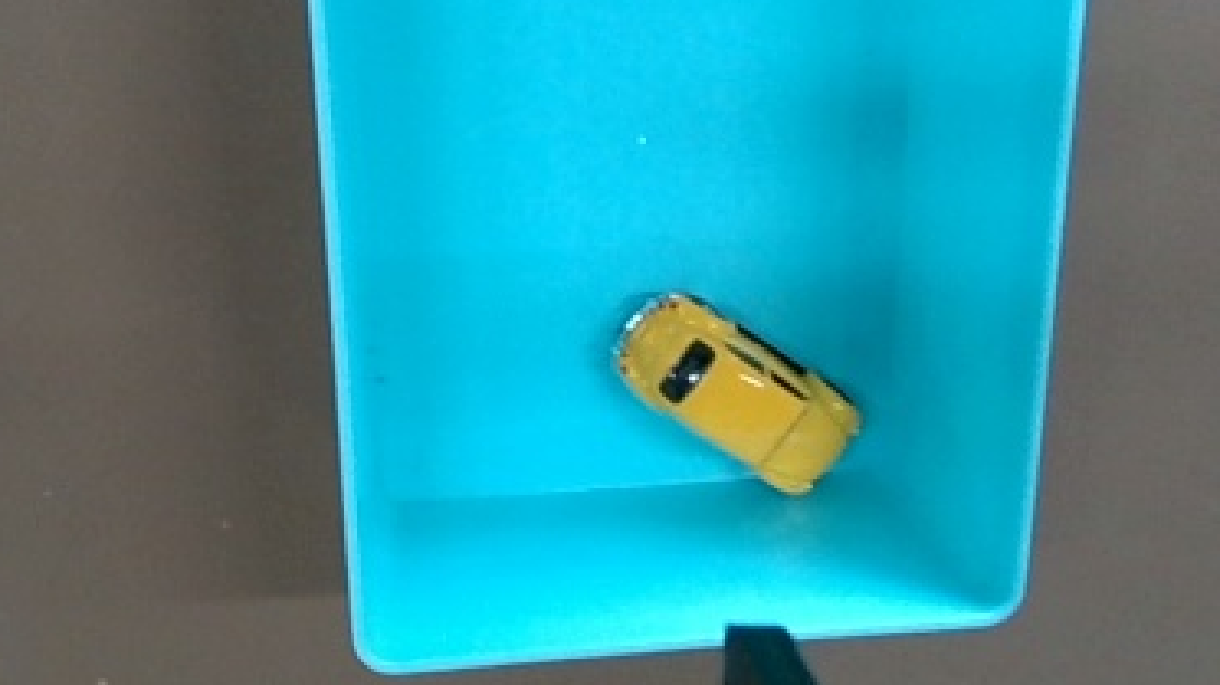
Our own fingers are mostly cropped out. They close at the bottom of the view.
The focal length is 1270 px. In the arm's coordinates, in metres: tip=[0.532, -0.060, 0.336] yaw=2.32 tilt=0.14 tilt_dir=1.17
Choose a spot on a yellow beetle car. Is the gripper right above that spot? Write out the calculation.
Yellow beetle car: at (687, 358)
Going straight down, the gripper lands at: (355, 149)
Error right in the picture ≈ 0.126 m
Error up in the picture ≈ -0.085 m
Picture right, in the arm's axes = (cos(yaw), sin(yaw)) = (cos(2.32), sin(2.32)) = (-0.681, 0.732)
Picture up, in the arm's axes = (-sin(yaw), cos(yaw)) = (-0.732, -0.681)
Move = error right × picture right + error up × picture up = 0.126 × (-0.681, 0.732) + (-0.085) × (-0.732, -0.681) = (-0.024, 0.150) m
New position = tip + move = (0.532, -0.060) + (-0.024, 0.150) = (0.508, 0.090) m
Length of the move = √((-0.024)² + 0.150²) = 0.152 m
Lined up (within 0.02 m)? 0.152 ≥ 0.02, so no
